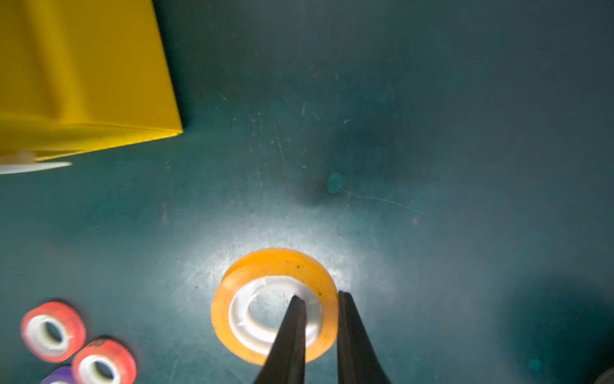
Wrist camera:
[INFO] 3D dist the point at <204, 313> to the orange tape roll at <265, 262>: 15.0 centimetres
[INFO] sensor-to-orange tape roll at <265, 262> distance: 8.4 centimetres
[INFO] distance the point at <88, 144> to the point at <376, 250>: 21.2 centimetres
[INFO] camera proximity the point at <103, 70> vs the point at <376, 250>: the point at <103, 70>
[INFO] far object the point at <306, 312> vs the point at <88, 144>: the point at <88, 144>
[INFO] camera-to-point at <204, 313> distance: 18.8 centimetres
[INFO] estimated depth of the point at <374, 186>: 16.1 centimetres
